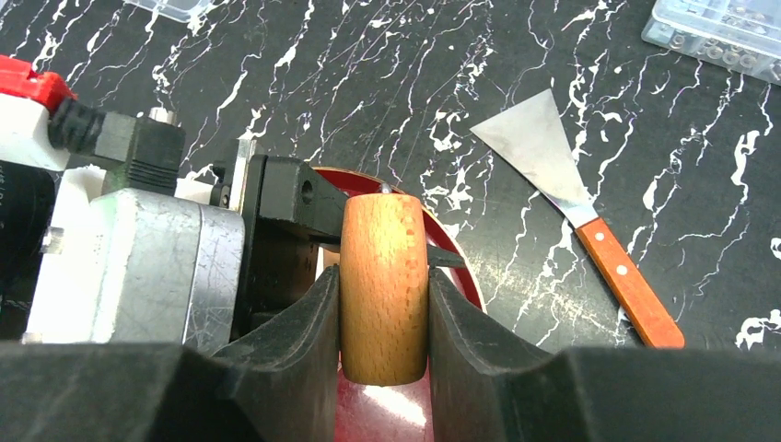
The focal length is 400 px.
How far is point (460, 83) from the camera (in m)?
0.383
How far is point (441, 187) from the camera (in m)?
0.363
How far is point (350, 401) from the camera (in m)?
0.329
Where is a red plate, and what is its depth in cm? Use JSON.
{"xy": [383, 413], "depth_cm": 32.4}
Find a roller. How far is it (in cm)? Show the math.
Position in the image: (383, 267)
Edges: (384, 194), (384, 385)
Span in pixels = 385 - 194 = 191 px
Real span ≈ 5.9 cm
Depth = focal length × real span / span in pixels = 400 × 5.9 / 191 = 12.4 cm
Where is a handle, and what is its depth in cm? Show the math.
Position in the image: (655, 324)
Edges: (616, 297), (644, 278)
Span in pixels = √((644 - 616)² + (297 - 278)²) = 34 px
Real span ≈ 2.6 cm
Depth = focal length × real span / span in pixels = 400 × 2.6 / 34 = 30.6 cm
